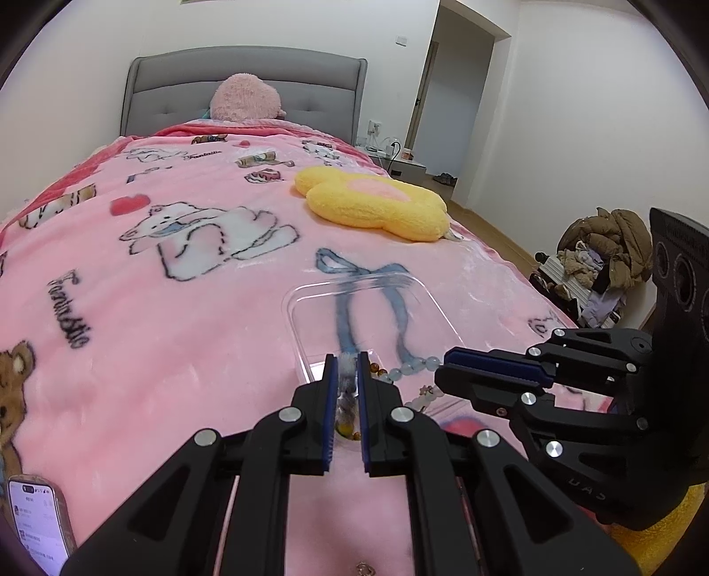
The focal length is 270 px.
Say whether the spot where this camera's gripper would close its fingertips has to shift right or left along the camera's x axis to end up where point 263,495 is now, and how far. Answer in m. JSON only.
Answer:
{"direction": "left", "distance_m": 0.019}

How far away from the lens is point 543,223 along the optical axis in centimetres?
169.5

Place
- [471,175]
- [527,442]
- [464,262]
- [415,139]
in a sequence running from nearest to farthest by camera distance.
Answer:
[527,442]
[464,262]
[471,175]
[415,139]

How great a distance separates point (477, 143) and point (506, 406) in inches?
110.68

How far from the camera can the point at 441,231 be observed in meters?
0.452

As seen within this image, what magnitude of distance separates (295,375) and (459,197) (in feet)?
9.326

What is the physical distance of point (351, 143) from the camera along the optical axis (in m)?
1.552

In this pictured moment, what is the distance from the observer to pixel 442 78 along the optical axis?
8.546ft

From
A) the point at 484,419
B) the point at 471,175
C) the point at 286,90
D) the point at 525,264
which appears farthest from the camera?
the point at 471,175

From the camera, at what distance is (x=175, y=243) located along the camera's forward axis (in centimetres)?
27.1

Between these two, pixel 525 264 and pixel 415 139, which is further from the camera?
pixel 415 139

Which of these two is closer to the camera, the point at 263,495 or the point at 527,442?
the point at 263,495

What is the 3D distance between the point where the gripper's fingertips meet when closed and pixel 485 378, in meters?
0.065

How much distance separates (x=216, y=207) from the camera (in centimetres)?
40.0

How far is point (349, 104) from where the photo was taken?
4.645ft

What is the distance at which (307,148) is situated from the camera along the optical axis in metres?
1.039

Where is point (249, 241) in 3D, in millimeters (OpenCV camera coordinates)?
(-131, -73, 329)

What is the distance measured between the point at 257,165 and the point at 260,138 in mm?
515

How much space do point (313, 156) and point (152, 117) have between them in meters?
1.153

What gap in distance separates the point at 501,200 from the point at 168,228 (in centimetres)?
253.7

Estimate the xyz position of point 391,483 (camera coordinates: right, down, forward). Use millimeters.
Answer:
(25, 114, 139)

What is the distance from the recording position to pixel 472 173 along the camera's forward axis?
228.1 centimetres

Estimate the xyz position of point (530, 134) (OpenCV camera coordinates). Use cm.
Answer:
(150.3, -137.3, 160.8)

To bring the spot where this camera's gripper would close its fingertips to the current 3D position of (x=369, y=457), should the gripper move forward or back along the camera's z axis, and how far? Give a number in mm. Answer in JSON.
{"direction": "back", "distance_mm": 64}

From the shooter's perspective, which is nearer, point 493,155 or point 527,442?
point 527,442

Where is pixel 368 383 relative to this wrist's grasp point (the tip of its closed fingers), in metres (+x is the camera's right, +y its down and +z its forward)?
(0.006, -0.004, -0.035)

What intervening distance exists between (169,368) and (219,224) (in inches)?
9.05
